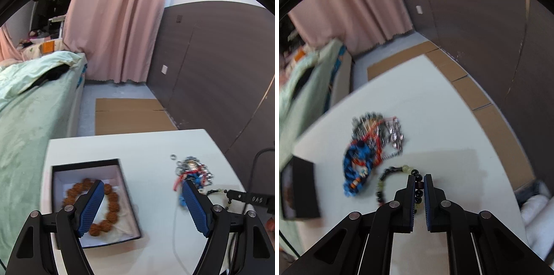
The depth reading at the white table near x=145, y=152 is 28.4cm.
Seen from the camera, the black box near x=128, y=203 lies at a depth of 14.9cm.
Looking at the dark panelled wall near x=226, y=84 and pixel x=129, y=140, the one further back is the dark panelled wall near x=226, y=84.
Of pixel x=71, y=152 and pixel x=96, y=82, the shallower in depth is pixel x=71, y=152.
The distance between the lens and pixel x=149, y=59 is 142.7cm.
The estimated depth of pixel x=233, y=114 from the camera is 57.1cm.
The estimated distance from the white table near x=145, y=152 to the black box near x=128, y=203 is 14.7cm.
